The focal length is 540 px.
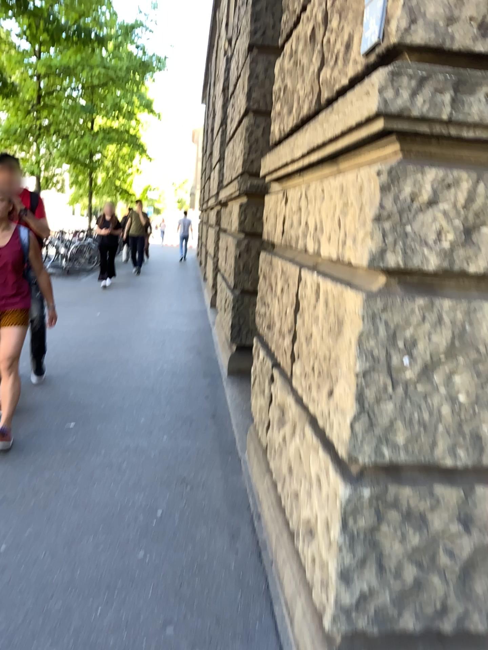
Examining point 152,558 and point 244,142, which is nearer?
point 152,558

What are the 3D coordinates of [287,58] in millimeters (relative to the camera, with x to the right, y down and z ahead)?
(199, -1253, 2566)

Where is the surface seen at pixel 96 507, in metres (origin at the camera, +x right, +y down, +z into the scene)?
(-0.72, 0.89, 2.62)

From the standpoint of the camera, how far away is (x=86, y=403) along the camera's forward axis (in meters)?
4.03

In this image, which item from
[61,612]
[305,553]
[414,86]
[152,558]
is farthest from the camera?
[152,558]

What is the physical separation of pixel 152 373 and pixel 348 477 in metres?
3.64

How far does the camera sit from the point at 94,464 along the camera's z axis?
307 cm

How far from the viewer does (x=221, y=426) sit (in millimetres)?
3805

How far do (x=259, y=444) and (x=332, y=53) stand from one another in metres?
1.88

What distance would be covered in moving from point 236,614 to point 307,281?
123 centimetres

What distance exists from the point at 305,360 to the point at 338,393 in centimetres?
40

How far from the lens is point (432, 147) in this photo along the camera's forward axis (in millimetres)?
1346

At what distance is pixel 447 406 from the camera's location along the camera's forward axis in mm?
1418

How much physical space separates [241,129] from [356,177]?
379 centimetres

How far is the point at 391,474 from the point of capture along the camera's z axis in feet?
4.86

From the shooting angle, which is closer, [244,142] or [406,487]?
[406,487]

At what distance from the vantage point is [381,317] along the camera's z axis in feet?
4.45

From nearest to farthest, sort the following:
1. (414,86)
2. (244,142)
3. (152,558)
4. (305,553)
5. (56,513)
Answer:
1. (414,86)
2. (305,553)
3. (152,558)
4. (56,513)
5. (244,142)

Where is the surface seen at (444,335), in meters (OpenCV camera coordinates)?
(0.51, 0.03, 1.38)

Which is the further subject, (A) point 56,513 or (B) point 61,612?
(A) point 56,513

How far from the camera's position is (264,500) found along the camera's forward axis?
252cm

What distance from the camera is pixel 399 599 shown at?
59.6 inches

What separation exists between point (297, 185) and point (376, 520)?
4.32 feet
